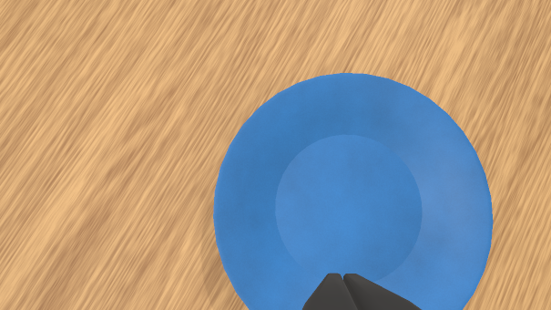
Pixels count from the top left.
does the gripper's pointing line pass within 1cm of the plate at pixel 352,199 No.
Say the move that gets the fingers lined up with the spot at pixel 107,309. Report lengths in cm. Digits only. Positive means right and up. (-14.2, -5.7)
What's the lateral misalignment of the spot at pixel 432,232 relative to the jaws (cm)? Digits only. Positive means right. +7.5
Camera-to-plate range (cm)? Digits only. 26.9
gripper pushed 6cm where it points... still short of the spot at pixel 107,309? Yes.
